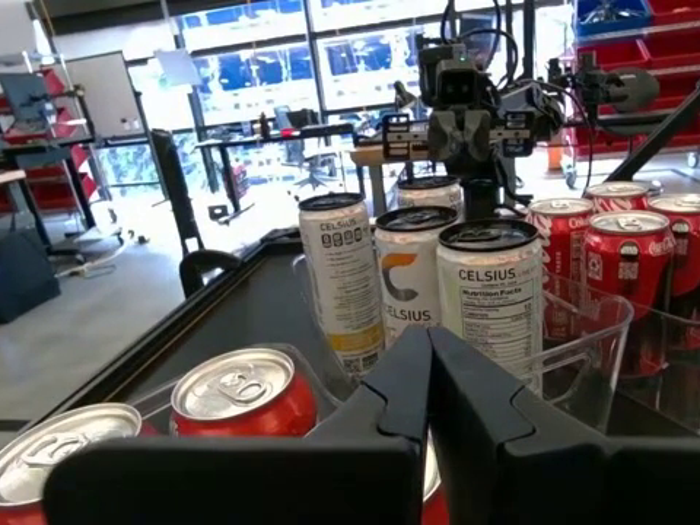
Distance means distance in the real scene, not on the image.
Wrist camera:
Let me check the distance from pixel (289,178) to pixel (0,38). Roughly is fine.
Answer:
The real-world distance between pixel (289,178) and pixel (0,38) is approximately 239cm.
Is pixel (5,56) out past 200cm from the camera? (Y/N)
Answer:
Y
What distance separates pixel (5,56) from pixel (209,22)? Roughly is fine.
Answer:
The real-world distance between pixel (5,56) and pixel (209,22) is approximately 153cm.
What's the range from the camera to pixel (94,26)? Roughly is fine.
Answer:
In camera coordinates, pixel (94,26) has a depth of 410cm.
which one is more distant pixel (283,328) or pixel (0,38)
Answer:
Between pixel (283,328) and pixel (0,38), the one lying at greater depth is pixel (0,38).
